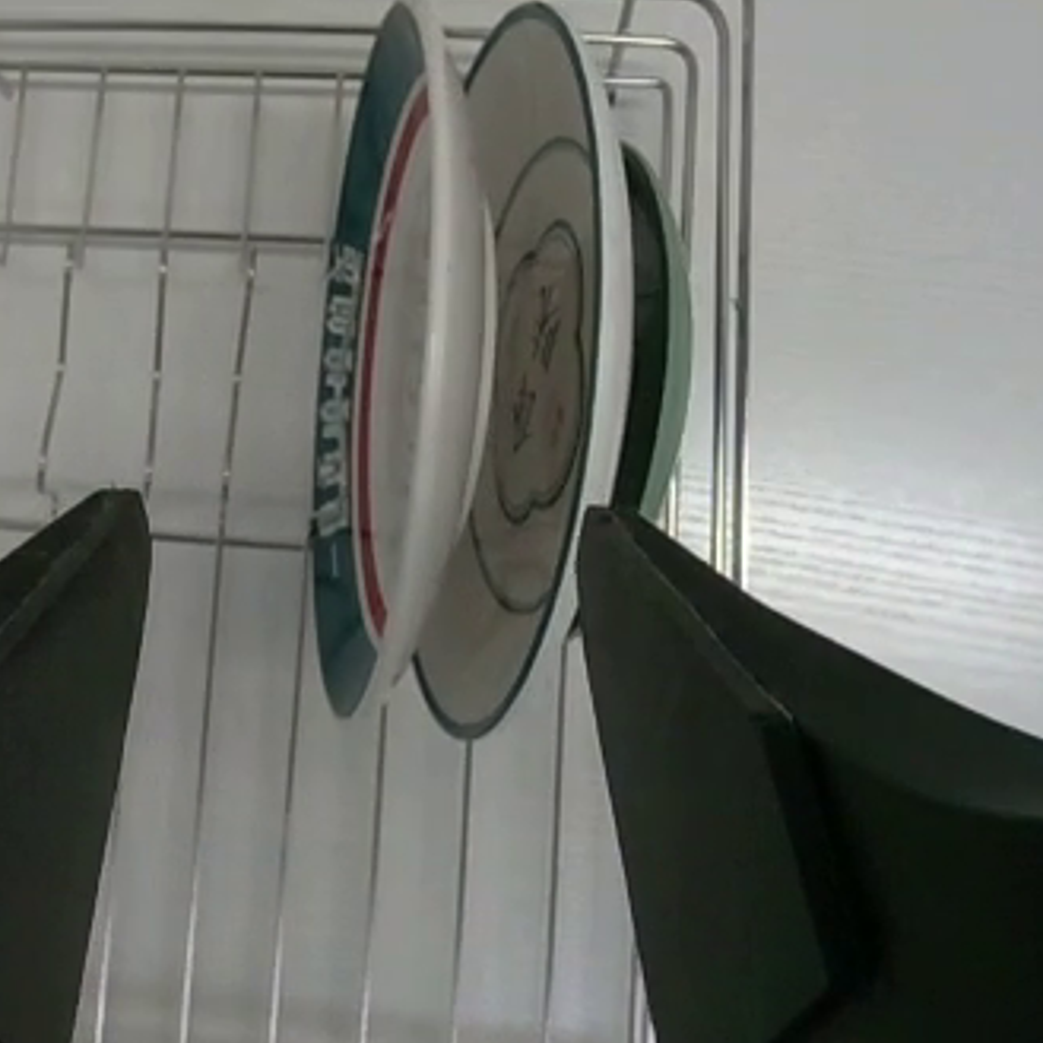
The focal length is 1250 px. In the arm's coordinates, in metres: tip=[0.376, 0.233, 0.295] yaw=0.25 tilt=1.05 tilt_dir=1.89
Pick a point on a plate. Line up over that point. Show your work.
Plate: at (410, 515)
Where the gripper would land: (431, 555)
Gap right in the picture ≈ -0.004 m
Gap up in the picture ≈ 0.008 m
Picture right, in the arm's axes = (cos(yaw), sin(yaw)) = (cos(0.25), sin(0.25)) = (0.969, 0.247)
Picture up, in the arm's axes = (-sin(yaw), cos(yaw)) = (-0.247, 0.969)
Move = gap right × picture right + gap up × picture up = -0.004 × (0.969, 0.247) + 0.008 × (-0.247, 0.969) = (-0.006, 0.007) m
Goal = tip + move = (0.376, 0.233) + (-0.006, 0.007) = (0.370, 0.240) m
Length of the move = √((-0.006)² + 0.007²) = 0.009 m
Lined up before moving (within 0.02 m)? 0.009 < 0.02, so yes
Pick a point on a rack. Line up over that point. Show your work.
Rack: at (30, 223)
Where the gripper would land: (431, 555)
Gap right in the picture ≈ -0.167 m
Gap up in the picture ≈ 0.134 m
Picture right, in the arm's axes = (cos(yaw), sin(yaw)) = (cos(0.25), sin(0.25)) = (0.969, 0.247)
Picture up, in the arm's axes = (-sin(yaw), cos(yaw)) = (-0.247, 0.969)
Move = gap right × picture right + gap up × picture up = -0.167 × (0.969, 0.247) + 0.134 × (-0.247, 0.969) = (-0.195, 0.089) m
Goal = tip + move = (0.376, 0.233) + (-0.195, 0.089) = (0.181, 0.322) m
Length of the move = √((-0.195)² + 0.089²) = 0.214 m
Lined up before moving (within 0.02 m)? 0.214 ≥ 0.02, so no
